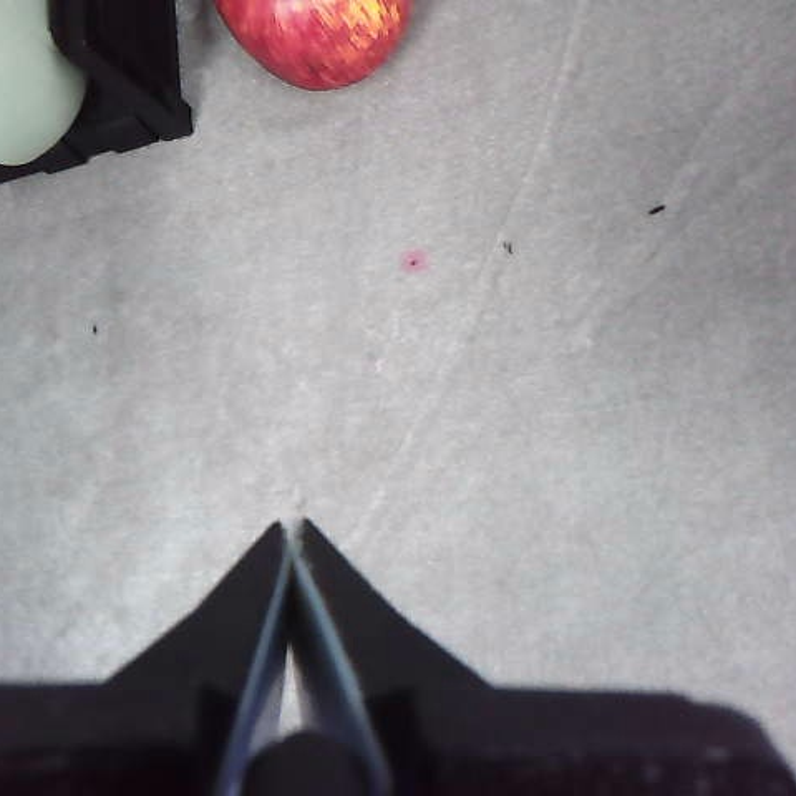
How far does the TCP still need to travel forward to reach the level of the apple at (317,33)? A rough figure will do.
0.19 m
Q: in the gripper's own frame, how should the end effector translate to align with the apple at (317,33)? A rough figure will do.
Right: 0.01 m, up: 0.10 m
